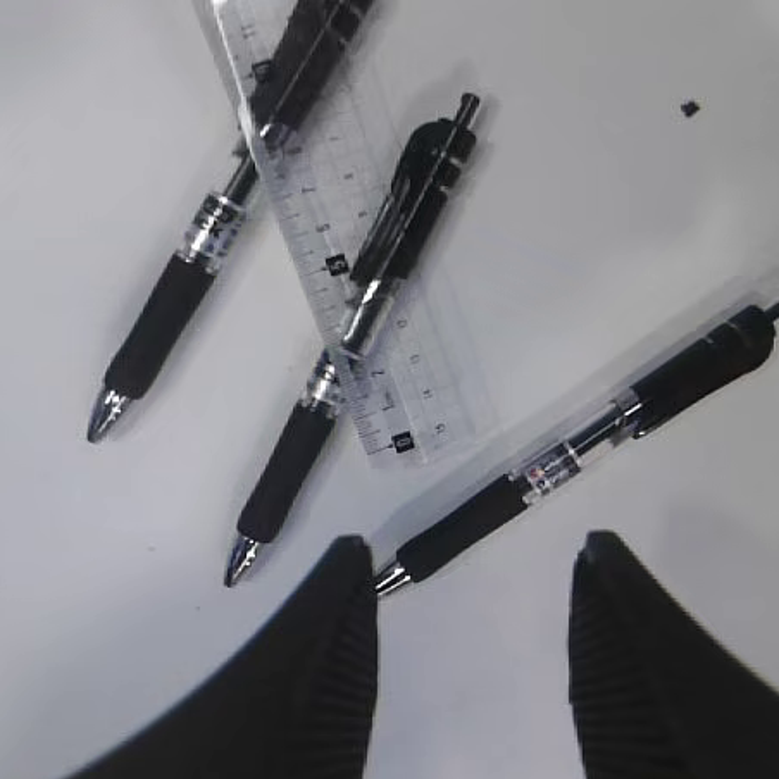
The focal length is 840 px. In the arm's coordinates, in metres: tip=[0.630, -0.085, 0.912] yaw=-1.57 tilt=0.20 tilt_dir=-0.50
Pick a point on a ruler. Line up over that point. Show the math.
Ruler: at (347, 243)
Going straight down, the gripper lands at: (423, 372)
Error right in the image ~ -0.019 m
Error up in the image ~ 0.034 m
Image right, in the arm's axes = (cos(yaw), sin(yaw)) = (cos(-1.57), sin(-1.57)) = (0.001, -1.000)
Image up, in the arm's axes = (-sin(yaw), cos(yaw)) = (1.000, 0.001)
Move = error right * image right + error up * image up = -0.019 * (0.001, -1.000) + 0.034 * (1.000, 0.001) = (0.034, 0.019) m
Goal = tip + move = (0.630, -0.085) + (0.034, 0.019) = (0.664, -0.066) m
Distance to move = sqrt(0.034**2 + 0.019**2) = 0.039 m
Lined up to begin with (within 0.02 m)? 0.039 >= 0.02, so no
